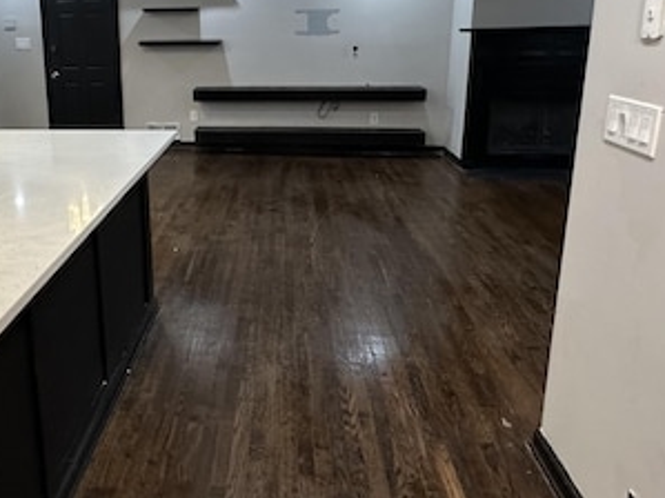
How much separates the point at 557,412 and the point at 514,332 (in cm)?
91

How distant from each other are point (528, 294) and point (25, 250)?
2740 mm

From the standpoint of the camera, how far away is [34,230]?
4.68 feet

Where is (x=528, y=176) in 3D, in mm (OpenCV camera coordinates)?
(1662, -720, 5691)

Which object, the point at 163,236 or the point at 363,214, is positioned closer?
the point at 163,236

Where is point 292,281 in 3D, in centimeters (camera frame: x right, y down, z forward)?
(-26, 16, 333)

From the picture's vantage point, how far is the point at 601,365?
1884 millimetres

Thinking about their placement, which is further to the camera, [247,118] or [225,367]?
[247,118]

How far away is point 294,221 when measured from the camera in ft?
13.9

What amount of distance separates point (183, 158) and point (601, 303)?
4572 mm

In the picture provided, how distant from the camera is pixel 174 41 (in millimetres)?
5591

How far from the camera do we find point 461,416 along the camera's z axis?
2433 mm

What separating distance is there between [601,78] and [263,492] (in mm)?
1582

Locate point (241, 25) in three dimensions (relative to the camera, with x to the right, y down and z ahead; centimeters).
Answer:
(-95, -233, 563)

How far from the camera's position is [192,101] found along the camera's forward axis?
5.94 m

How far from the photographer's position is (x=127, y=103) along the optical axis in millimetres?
5873

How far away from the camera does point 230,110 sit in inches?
236

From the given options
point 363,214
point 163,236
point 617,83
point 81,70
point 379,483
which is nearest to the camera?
point 617,83

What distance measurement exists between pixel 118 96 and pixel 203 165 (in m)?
1.39

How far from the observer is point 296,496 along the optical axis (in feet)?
6.47

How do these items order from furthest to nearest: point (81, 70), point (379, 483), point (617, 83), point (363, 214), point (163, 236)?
point (81, 70)
point (363, 214)
point (163, 236)
point (379, 483)
point (617, 83)

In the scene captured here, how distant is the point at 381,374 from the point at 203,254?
4.74 feet

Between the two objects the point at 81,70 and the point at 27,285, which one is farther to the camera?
the point at 81,70
